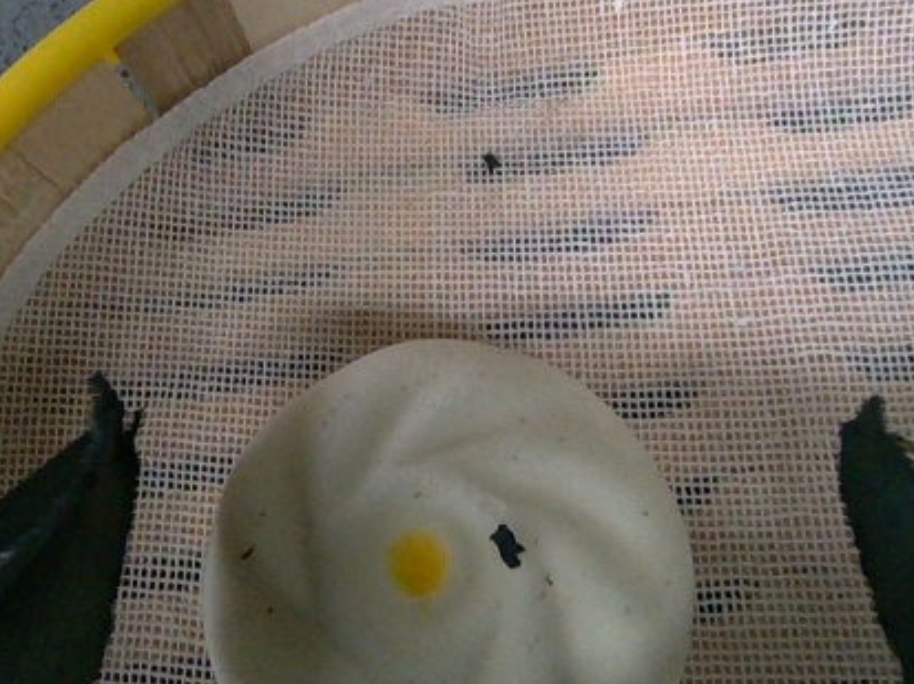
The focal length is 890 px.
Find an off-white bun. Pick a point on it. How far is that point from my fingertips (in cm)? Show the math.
Where the fingertips would meet: pixel (477, 449), depth ≈ 10.2 cm
Off-white bun: pixel (525, 671), depth ≈ 8.7 cm
Ahead = object depth - fingertip depth = 8.7 - 10.2 = -1.5 cm
Right of the fingertips ≈ 0.4 cm
Down from the fingertips ≈ 1.9 cm
Total distance = sqrt(ahead^2 + right^2 + down^2) = sqrt((-1.5)^2 + 0.4^2 + 1.9^2) = 2.5 cm
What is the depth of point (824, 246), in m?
0.135
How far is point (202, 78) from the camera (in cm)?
13.6
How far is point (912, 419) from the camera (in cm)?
12.3
